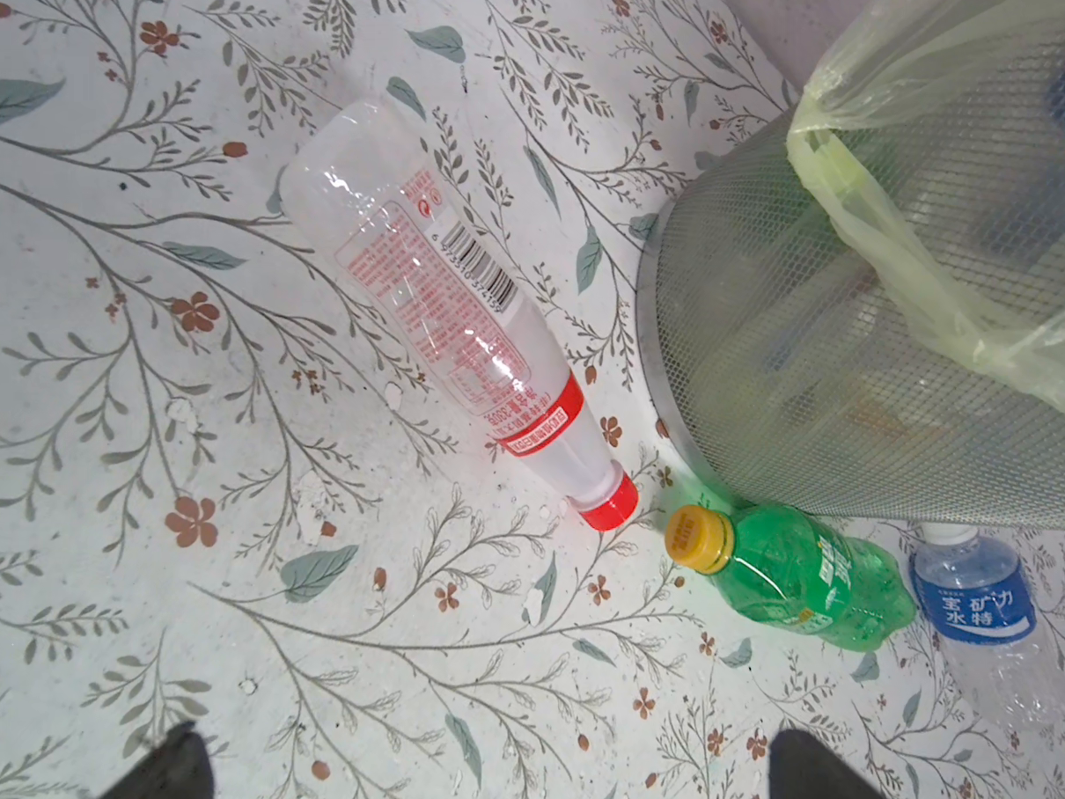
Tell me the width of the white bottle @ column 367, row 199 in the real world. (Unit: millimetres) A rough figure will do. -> 48
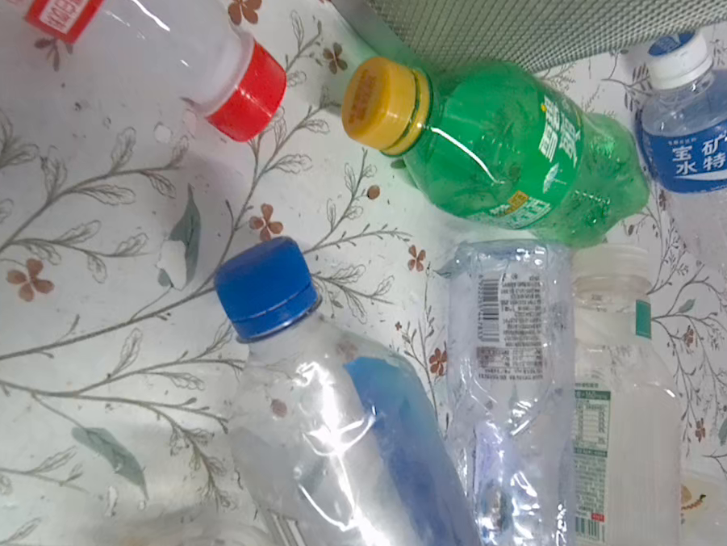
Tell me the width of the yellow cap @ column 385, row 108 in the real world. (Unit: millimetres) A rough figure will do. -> 31
